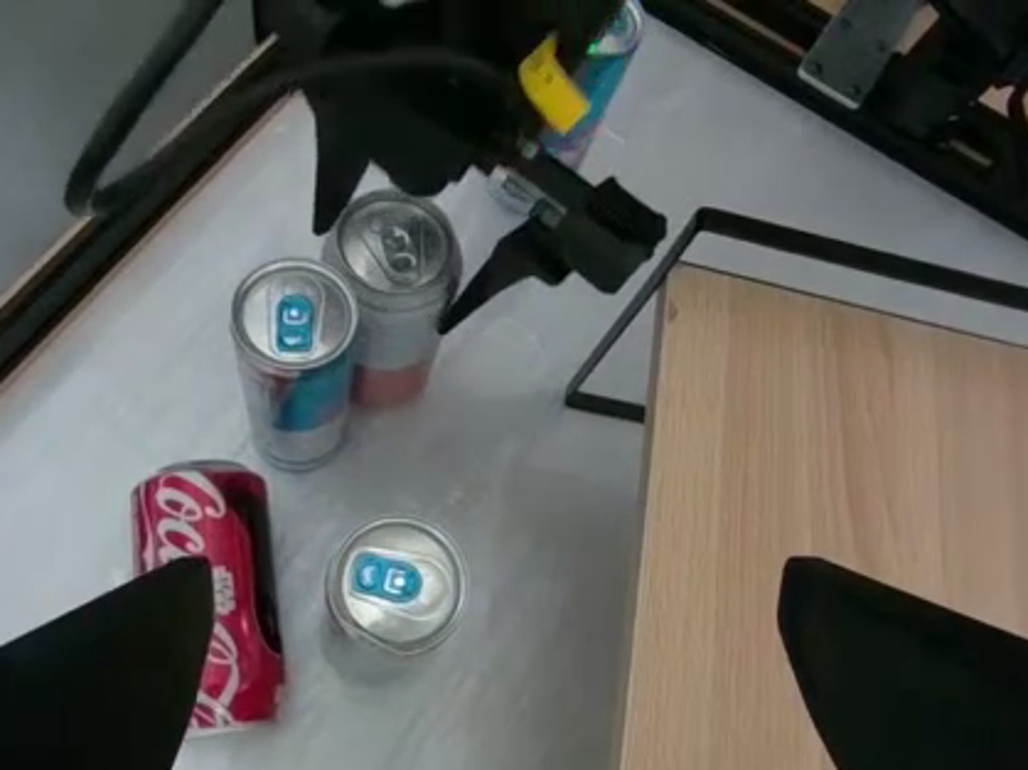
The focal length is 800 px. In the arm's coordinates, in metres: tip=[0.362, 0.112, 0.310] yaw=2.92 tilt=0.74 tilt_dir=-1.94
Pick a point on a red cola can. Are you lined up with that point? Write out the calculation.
Red cola can: at (242, 633)
Spot straight below the gripper: (353, 721)
Gap right in the picture ≈ -0.054 m
Gap up in the picture ≈ 0.033 m
Picture right, in the arm's axes = (cos(yaw), sin(yaw)) = (cos(2.92), sin(2.92)) = (-0.976, 0.220)
Picture up, in the arm's axes = (-sin(yaw), cos(yaw)) = (-0.220, -0.976)
Move = gap right × picture right + gap up × picture up = -0.054 × (-0.976, 0.220) + 0.033 × (-0.220, -0.976) = (0.045, -0.044) m
Goal = tip + move = (0.362, 0.112) + (0.045, -0.044) = (0.407, 0.068) m
Length of the move = √(0.045² + (-0.044)²) = 0.063 m
Lined up (within 0.02 m)? 0.063 ≥ 0.02, so no
